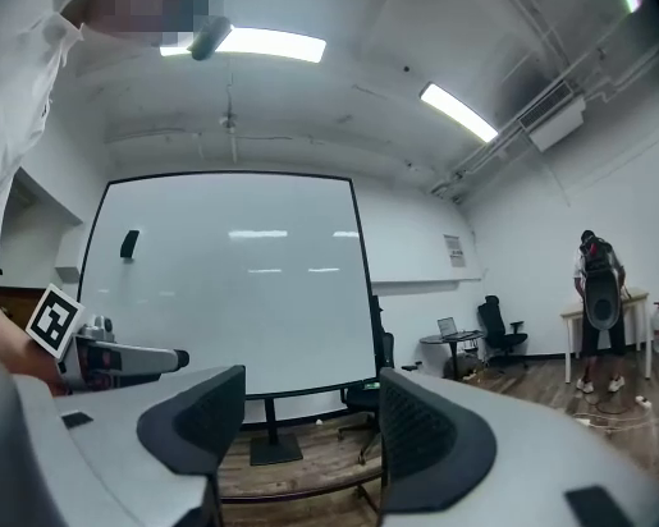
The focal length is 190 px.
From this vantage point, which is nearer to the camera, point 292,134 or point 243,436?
point 243,436

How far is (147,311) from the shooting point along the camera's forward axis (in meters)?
0.499

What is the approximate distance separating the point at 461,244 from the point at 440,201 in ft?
2.893

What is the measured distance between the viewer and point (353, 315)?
73.8cm

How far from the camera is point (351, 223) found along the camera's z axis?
0.865 m

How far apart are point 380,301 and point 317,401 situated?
136.6cm

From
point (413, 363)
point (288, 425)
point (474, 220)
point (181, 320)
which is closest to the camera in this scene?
point (181, 320)

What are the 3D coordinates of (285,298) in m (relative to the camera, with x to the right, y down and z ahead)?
(-0.156, 0.127, 0.678)

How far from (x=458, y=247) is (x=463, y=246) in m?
0.188

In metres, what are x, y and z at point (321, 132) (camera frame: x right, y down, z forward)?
(-0.065, -1.711, 2.274)

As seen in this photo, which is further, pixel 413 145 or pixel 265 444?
pixel 413 145

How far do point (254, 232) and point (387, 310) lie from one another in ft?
6.669

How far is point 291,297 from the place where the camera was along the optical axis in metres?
0.685

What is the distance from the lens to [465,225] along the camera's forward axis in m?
3.452

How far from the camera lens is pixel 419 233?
286.1 centimetres

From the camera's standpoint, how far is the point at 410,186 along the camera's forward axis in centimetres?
316.0

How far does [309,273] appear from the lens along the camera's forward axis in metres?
0.734

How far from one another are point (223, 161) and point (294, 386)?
2.685 metres

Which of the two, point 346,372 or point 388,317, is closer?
point 346,372

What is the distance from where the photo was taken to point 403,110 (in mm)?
2111

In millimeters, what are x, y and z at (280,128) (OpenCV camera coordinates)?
(-552, -1659, 2059)

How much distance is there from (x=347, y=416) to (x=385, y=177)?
337.6 cm

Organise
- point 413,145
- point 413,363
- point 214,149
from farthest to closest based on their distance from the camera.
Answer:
point 413,145
point 413,363
point 214,149
